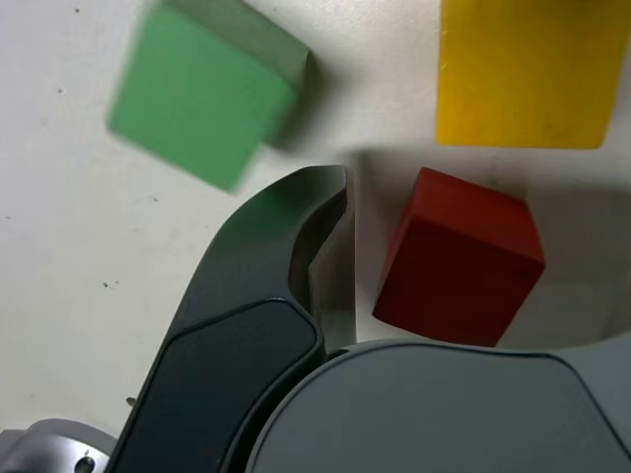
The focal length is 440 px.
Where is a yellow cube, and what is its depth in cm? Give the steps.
Pixel: (535, 32)
Edge pixels: (441, 47), (624, 54)
Apparent span = √((624 - 441)² + (54 - 47)²) = 183 px
True span ≈ 4.4 cm
Distance = focal length · true span / apparent span = 440 · 4.4 / 183 = 10.6 cm
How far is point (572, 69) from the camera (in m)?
0.108
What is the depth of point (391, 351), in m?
0.063
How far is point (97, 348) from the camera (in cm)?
24.6
